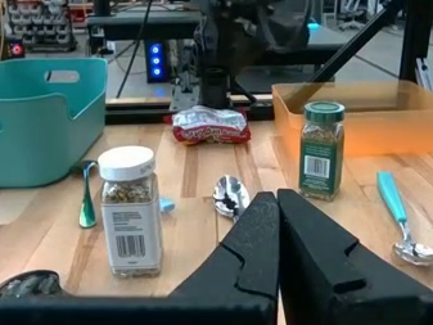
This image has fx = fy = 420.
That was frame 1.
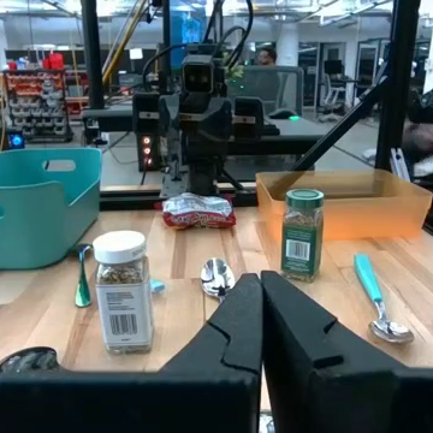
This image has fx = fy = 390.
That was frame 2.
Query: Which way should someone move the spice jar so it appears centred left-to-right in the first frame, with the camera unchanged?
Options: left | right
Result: right
